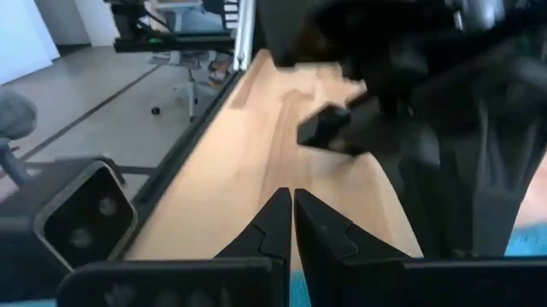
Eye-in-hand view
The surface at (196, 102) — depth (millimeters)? 2100 millimeters
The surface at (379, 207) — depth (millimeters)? 166 millimeters
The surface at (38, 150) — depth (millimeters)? 1755 millimeters
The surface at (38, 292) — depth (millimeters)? 108 millimeters
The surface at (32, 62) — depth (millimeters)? 3139 millimeters
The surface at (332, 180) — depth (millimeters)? 189 millimeters
